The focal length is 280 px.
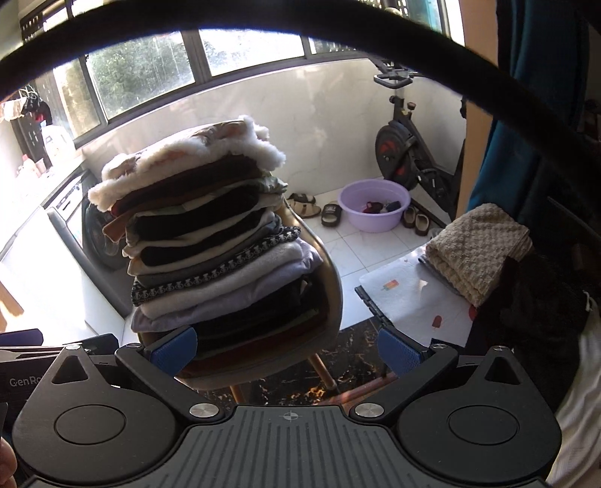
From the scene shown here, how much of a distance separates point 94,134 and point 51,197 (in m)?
0.661

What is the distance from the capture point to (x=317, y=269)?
68.2 cm

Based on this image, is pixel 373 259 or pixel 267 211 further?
pixel 373 259

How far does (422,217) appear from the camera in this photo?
1589 millimetres

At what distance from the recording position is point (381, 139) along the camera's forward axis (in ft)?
5.681

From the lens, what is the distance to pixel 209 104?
1.526 m

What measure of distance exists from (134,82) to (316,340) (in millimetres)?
1916

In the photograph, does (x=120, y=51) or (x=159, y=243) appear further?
(x=120, y=51)

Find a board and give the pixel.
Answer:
[412, 296]

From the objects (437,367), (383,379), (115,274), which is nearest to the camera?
(437,367)

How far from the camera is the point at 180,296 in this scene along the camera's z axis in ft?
2.027

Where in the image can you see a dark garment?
[533,299]

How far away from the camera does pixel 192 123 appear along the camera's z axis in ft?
5.142

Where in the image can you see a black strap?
(301, 22)

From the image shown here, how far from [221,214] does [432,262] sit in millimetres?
553

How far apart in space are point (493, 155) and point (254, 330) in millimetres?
828

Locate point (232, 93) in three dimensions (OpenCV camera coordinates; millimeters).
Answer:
(-327, -1042, 1517)

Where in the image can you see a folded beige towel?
(477, 248)

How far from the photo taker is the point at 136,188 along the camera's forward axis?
1.810 feet

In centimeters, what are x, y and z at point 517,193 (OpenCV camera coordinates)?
(68.7, -20.0, 60.6)

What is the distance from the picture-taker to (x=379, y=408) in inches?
2.23
